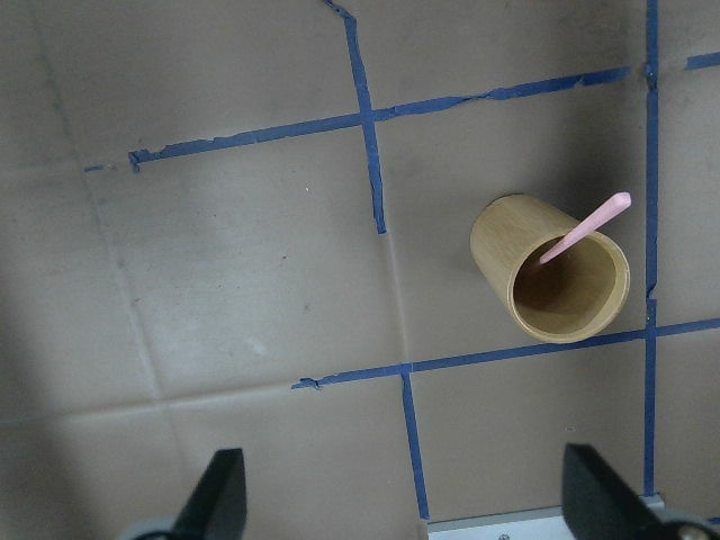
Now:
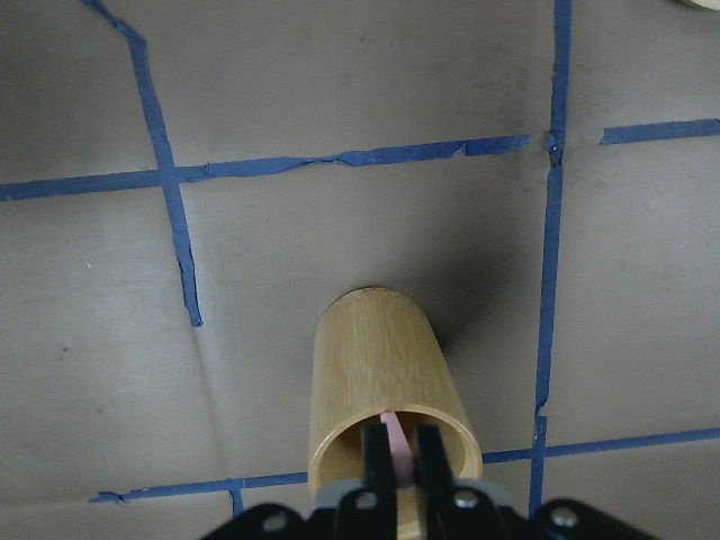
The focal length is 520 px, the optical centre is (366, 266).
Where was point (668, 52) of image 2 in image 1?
out of view
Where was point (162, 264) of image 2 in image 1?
[359, 185]
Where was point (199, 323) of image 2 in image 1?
[384, 231]
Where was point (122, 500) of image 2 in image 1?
[317, 385]
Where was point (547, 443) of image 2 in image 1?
[657, 324]
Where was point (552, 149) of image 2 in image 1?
[649, 75]
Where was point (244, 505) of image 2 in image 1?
[412, 387]
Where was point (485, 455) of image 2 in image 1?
[606, 336]
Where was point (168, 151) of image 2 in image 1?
[367, 98]
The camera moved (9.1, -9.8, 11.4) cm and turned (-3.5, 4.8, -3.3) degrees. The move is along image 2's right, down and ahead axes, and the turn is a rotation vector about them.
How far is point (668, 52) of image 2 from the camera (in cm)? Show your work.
In image 1: out of view, so can't triangulate
Depth ≈ 30.2 cm
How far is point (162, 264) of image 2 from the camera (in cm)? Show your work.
In image 1: (359, 185)
Lens distortion: small
Corrected for the turn = (359, 185) rotated by (3.5, -4.8, 3.3) degrees = (321, 150)
Shift in x = 321 - 162 = 159 px
Pixels from centre = 321 - 366 = -45 px
Depth = (focal length · move right - pixels from centre · move ahead) / shift = (520 · 9.1 - (-45) · 11.4) / 159 = (4732 - (-513)) / 159 = 5245 / 159 = 33.0 cm
